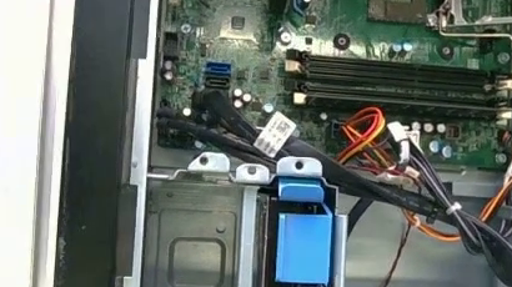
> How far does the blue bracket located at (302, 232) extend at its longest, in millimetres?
About 40 mm, I think.
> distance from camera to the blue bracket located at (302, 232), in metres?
0.190 m from the camera.
